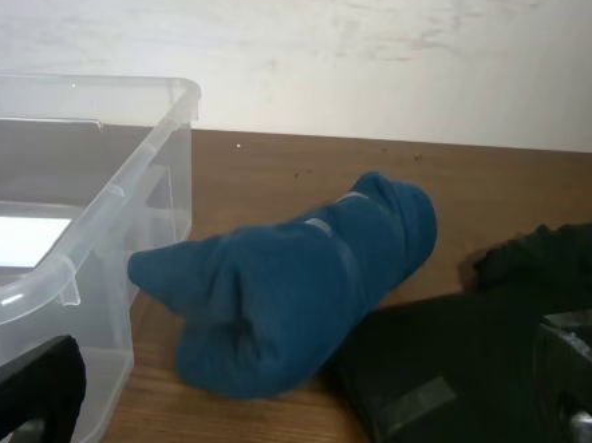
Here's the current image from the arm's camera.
Relative to the gripper, is the container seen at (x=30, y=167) on the left?

yes

By how much should the gripper move forward to bring its tips level with the container?

12.9 inches

Test item: indicate whether the grey strip seen at (x=431, y=395) is located left or right of the gripper.

right

distance camera the grey strip seen at (x=431, y=395)

8.5 inches

